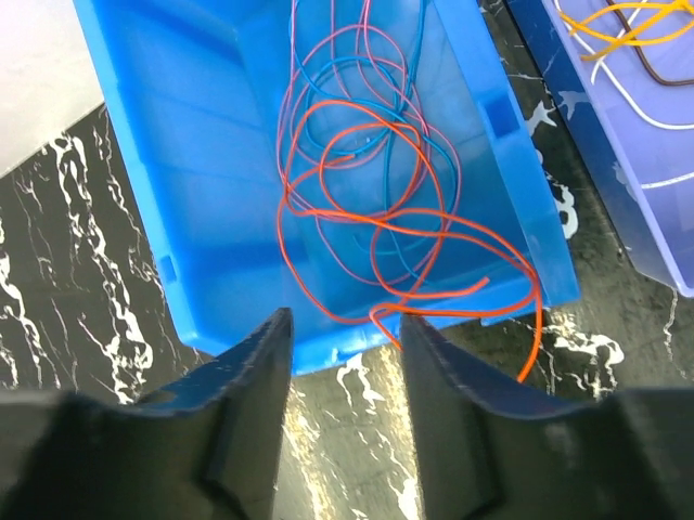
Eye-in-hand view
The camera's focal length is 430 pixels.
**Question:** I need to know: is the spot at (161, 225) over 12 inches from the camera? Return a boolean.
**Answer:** false

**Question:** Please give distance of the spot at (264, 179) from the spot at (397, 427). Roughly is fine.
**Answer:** approx. 7 inches

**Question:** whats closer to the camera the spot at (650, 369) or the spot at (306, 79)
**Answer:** the spot at (650, 369)

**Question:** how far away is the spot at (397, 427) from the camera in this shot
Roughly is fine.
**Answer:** approx. 10 inches

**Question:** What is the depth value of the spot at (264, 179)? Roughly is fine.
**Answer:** approx. 10 inches

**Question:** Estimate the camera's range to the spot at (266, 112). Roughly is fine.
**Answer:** approx. 11 inches

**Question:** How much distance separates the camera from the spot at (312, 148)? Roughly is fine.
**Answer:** approx. 10 inches

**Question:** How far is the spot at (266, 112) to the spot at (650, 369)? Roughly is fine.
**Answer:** approx. 10 inches

